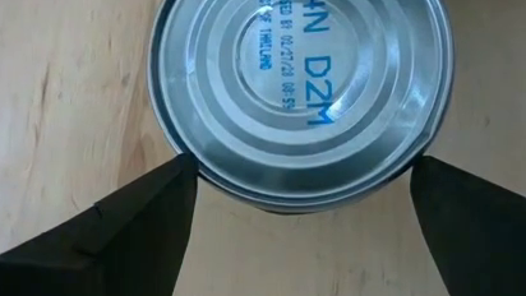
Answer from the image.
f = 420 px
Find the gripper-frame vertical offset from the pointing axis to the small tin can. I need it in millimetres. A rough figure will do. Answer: 32 up
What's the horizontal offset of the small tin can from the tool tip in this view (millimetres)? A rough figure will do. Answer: 3 left
